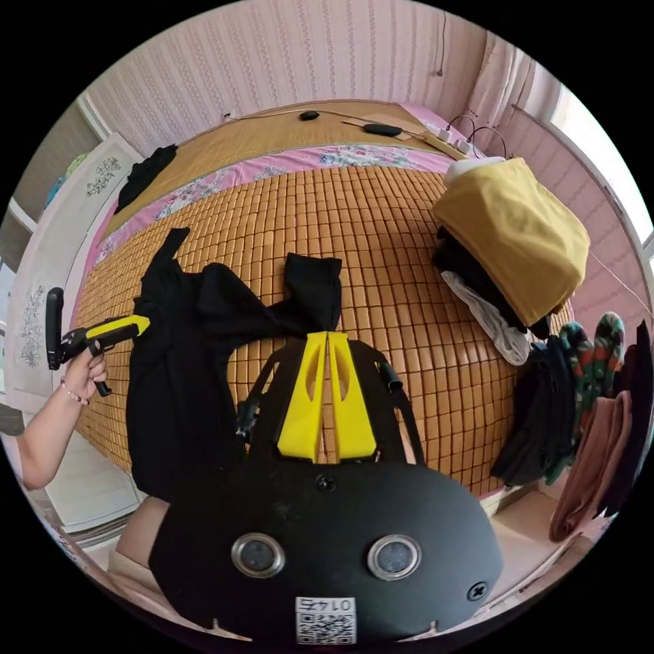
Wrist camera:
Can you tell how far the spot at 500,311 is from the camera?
24.3 cm
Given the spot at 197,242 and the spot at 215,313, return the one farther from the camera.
the spot at 197,242
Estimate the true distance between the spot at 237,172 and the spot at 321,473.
72.5 cm
